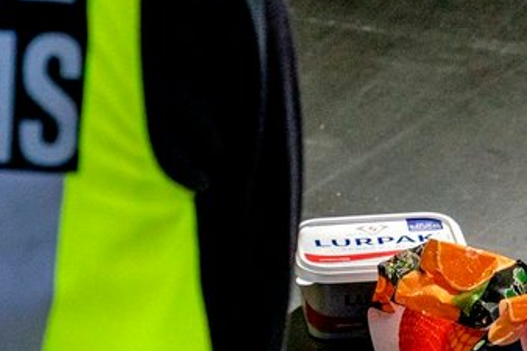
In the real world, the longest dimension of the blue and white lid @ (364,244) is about 0.14 m.
